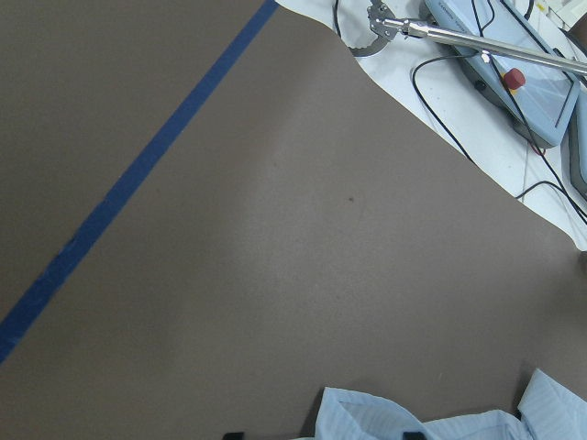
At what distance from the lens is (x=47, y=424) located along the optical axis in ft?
0.559

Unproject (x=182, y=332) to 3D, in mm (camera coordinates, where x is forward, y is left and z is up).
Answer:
(209, 54, -54)

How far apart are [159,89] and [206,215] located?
0.268 ft

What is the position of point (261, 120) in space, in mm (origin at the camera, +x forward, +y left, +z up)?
(280, 21, 67)

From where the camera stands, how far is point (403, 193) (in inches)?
12.71

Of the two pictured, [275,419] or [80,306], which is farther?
[275,419]

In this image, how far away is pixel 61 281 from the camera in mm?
191

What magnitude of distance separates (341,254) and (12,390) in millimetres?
183

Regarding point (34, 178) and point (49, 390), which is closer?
point (49, 390)

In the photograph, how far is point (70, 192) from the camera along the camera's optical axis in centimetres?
20.6

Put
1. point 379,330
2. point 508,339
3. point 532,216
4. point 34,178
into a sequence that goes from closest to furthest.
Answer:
point 34,178 → point 379,330 → point 508,339 → point 532,216

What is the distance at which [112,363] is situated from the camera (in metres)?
0.189

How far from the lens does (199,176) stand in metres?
0.243

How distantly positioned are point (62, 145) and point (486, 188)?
1.085ft

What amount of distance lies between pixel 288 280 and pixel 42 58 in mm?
178

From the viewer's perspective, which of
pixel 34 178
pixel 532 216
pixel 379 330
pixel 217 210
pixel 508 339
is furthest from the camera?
pixel 532 216

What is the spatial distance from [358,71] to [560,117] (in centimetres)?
49.0

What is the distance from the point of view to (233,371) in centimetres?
21.4

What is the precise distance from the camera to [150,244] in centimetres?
21.7

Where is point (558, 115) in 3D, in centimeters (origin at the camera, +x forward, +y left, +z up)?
(66.8, -41.5, 16.9)

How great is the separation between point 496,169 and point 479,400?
38.9 cm

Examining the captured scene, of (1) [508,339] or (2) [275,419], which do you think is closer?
(2) [275,419]

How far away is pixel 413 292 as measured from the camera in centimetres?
29.3
